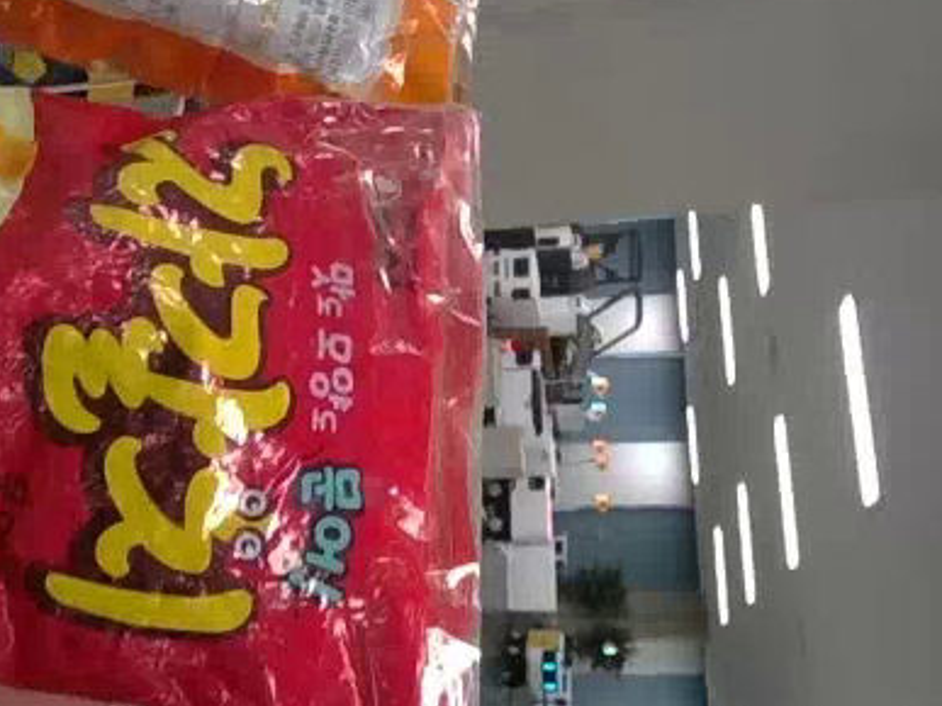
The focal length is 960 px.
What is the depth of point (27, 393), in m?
0.20
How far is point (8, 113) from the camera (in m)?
0.22
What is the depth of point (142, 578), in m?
0.20
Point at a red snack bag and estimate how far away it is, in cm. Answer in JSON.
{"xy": [115, 412], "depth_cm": 19.9}
